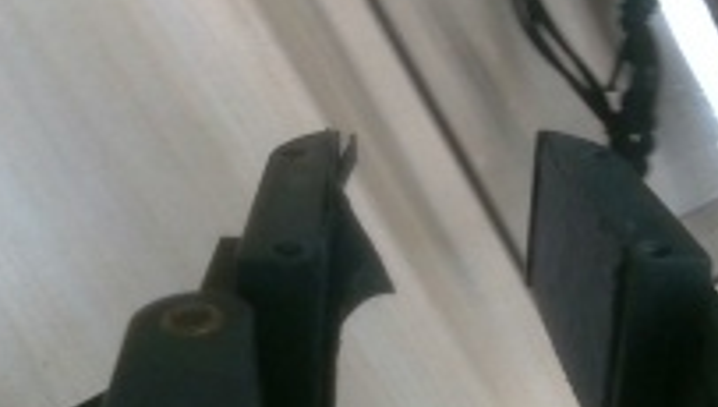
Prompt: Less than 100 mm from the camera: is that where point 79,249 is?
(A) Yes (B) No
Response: B

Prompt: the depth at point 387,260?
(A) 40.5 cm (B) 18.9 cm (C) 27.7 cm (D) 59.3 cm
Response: B

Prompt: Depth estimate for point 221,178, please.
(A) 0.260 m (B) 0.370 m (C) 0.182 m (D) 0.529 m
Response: C

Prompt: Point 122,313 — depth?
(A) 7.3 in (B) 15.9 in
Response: A

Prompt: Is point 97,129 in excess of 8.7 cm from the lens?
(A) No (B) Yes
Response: B

